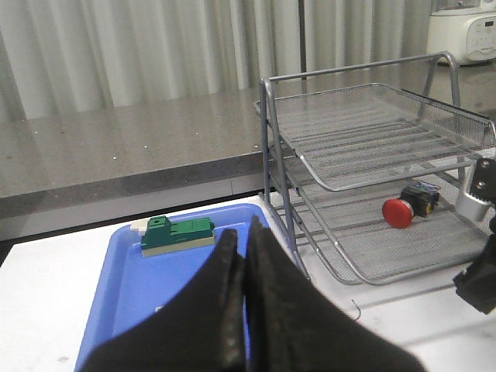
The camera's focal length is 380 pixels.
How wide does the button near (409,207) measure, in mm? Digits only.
49

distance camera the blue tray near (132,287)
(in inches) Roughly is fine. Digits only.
22

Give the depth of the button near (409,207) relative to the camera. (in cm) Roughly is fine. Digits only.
56

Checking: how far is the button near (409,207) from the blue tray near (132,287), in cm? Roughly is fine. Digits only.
42

